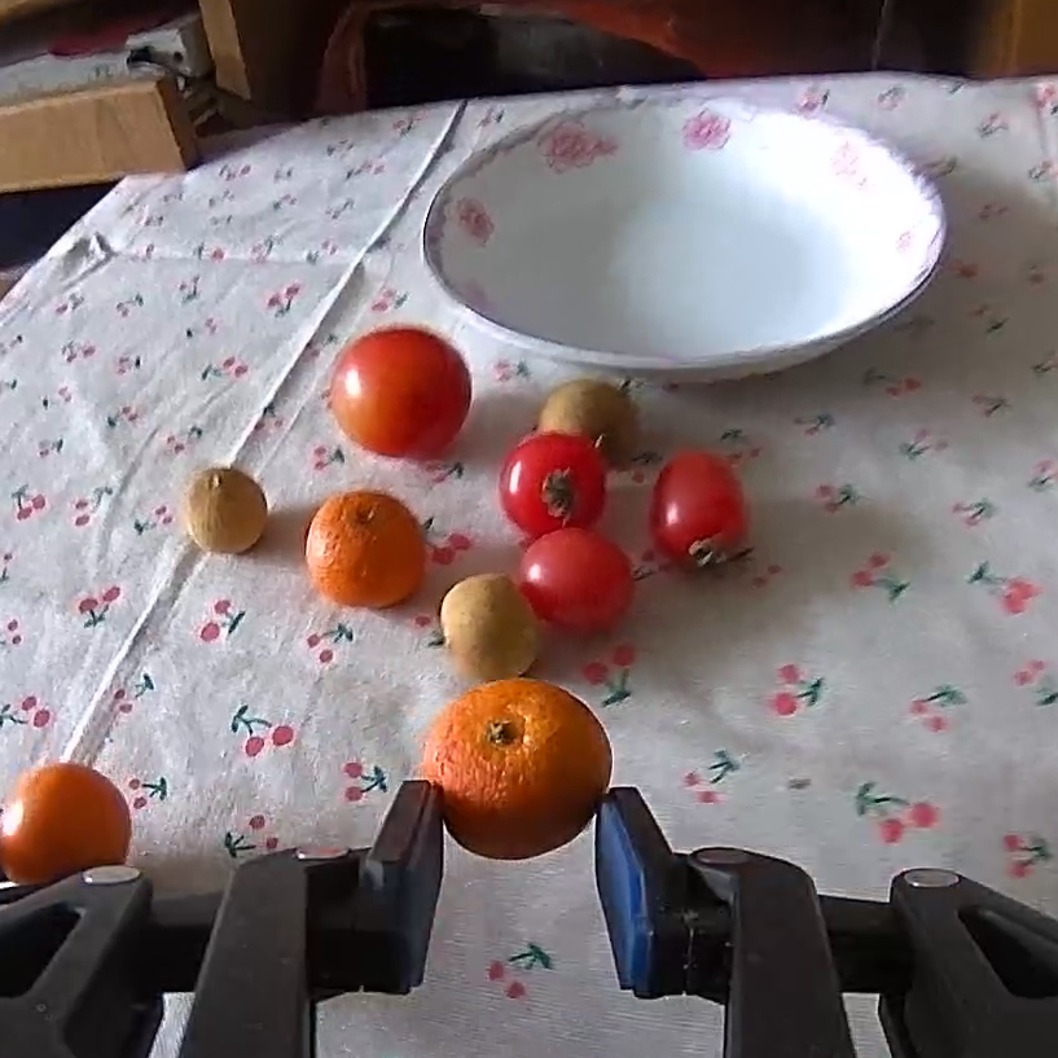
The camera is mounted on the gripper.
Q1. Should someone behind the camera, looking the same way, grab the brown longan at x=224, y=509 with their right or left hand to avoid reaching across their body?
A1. left

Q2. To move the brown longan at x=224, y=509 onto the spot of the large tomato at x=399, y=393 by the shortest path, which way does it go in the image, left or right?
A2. right

